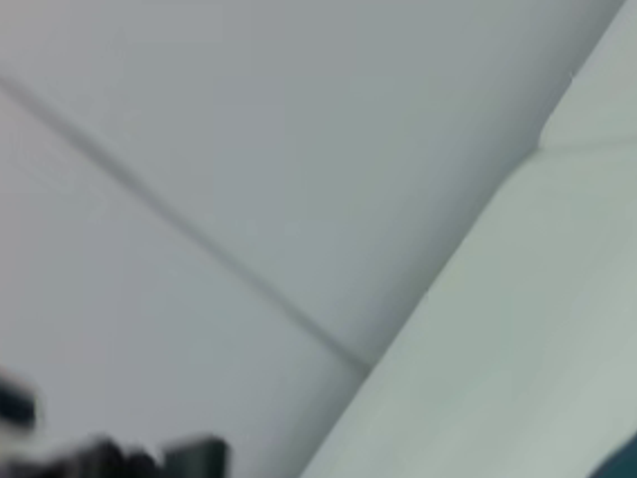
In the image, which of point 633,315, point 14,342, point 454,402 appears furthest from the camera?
point 14,342

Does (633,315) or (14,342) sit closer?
(633,315)

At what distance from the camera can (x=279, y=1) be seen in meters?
0.911

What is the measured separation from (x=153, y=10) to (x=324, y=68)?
0.118m

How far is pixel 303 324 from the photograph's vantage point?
938 millimetres

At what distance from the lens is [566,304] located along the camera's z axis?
27.45 inches

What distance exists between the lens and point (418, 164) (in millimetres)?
954

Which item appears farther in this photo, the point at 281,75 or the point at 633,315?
the point at 281,75

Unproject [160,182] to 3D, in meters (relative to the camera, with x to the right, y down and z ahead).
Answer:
(-0.102, -0.036, 0.899)

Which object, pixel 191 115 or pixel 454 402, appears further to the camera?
pixel 191 115

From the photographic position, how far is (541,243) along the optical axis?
2.535ft

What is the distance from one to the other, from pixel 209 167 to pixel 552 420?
0.357 metres

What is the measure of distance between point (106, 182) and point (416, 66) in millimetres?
226

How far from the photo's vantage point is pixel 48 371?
0.878 metres

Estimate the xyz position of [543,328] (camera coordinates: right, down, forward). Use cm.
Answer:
(11.7, 4.6, 69.9)

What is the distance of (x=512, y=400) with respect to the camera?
2.222 ft

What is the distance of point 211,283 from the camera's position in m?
0.916

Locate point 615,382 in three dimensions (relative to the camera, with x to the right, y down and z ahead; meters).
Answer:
(0.135, 0.065, 0.606)

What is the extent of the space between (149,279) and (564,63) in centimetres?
33.5

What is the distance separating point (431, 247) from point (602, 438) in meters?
0.389

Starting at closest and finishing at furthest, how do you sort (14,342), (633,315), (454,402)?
(633,315) → (454,402) → (14,342)

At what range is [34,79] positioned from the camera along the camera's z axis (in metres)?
0.868

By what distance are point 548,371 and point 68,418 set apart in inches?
13.82
